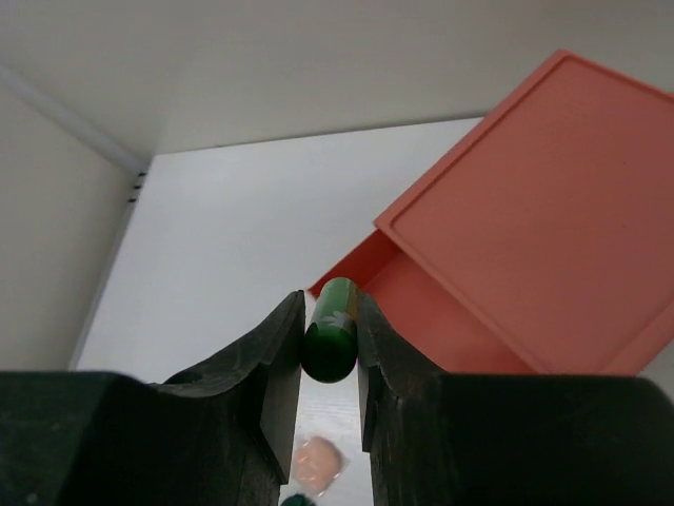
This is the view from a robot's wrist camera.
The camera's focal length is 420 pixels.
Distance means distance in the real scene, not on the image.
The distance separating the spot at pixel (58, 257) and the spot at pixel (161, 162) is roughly 25 centimeters.
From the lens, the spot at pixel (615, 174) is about 27 centimeters away.
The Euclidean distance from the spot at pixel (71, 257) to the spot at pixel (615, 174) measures 79 centimeters.
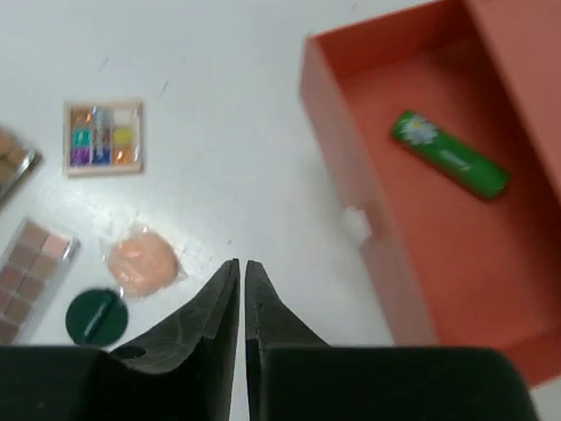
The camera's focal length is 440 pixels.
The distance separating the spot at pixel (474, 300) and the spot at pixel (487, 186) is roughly 6 centimeters.
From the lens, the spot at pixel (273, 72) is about 44 centimeters away.
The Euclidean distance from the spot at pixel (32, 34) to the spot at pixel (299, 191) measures 30 centimeters.
